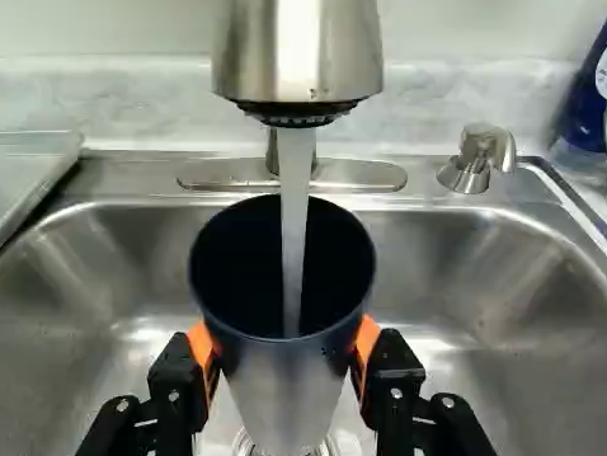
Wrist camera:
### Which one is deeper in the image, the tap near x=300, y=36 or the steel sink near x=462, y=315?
the steel sink

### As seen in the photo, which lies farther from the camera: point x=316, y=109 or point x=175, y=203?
point x=175, y=203

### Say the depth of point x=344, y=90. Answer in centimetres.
8.2 centimeters

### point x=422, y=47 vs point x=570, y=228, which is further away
point x=422, y=47

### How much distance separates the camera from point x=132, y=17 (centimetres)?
34.5 centimeters

